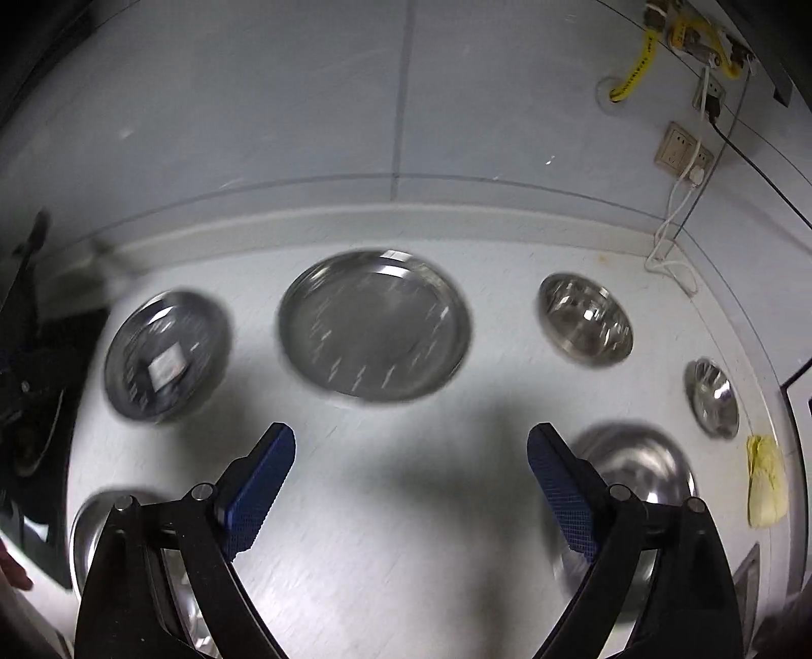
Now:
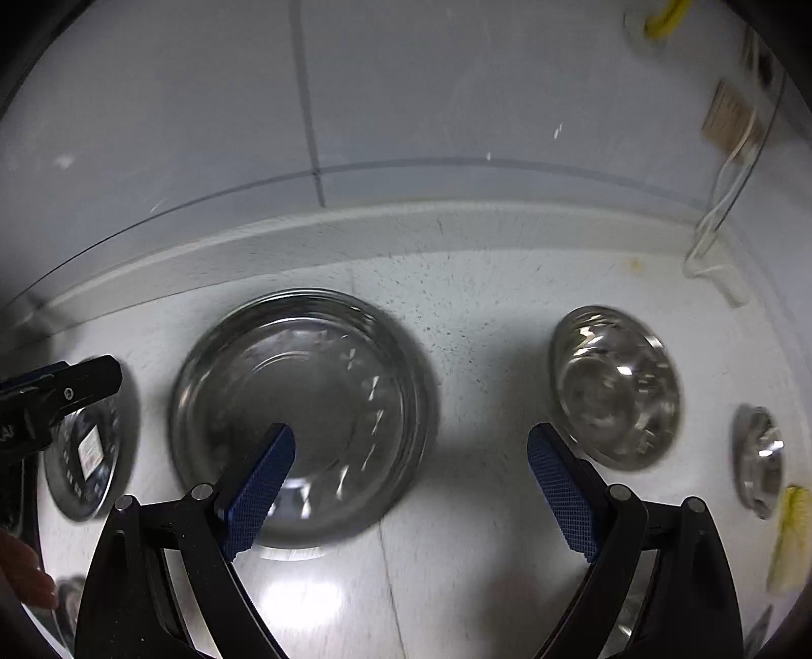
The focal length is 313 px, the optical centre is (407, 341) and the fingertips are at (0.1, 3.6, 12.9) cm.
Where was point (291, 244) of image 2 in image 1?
[369, 221]
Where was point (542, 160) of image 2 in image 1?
[537, 184]
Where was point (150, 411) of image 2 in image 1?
[245, 328]
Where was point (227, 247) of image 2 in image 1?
[312, 219]
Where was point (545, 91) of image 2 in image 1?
[541, 136]
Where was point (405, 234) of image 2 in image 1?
[446, 223]
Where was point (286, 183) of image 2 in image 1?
[374, 179]
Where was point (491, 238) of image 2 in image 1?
[501, 231]
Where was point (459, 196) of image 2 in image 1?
[481, 201]
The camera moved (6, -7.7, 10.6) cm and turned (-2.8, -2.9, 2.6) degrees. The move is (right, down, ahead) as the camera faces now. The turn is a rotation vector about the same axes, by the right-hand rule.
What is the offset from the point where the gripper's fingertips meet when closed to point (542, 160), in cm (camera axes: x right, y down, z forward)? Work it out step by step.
Same point in image 1: (537, 184)
Lens distortion: too large to triangulate
Depth by eye ≈ 21.1 cm
Right of the camera ≈ 11.3 cm
Down from the camera ≈ -15.2 cm
From the fingertips = (right, down, depth) - fingertips = (11.3, -15.2, 21.1) - (0.1, 3.6, 12.9) = (11.2, -18.8, 8.2) cm
Between the fingers? no
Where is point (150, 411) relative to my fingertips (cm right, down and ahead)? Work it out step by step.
Same point in image 1: (245, 328)
Lens distortion: too large to triangulate
Depth by eye ≈ 18.2 cm
Right of the camera ≈ -20.6 cm
Down from the camera ≈ 5.6 cm
From the fingertips = (right, down, depth) - fingertips = (-20.6, 5.6, 18.2) - (0.1, 3.6, 12.9) = (-20.7, 2.0, 5.3) cm
Between the fingers? no
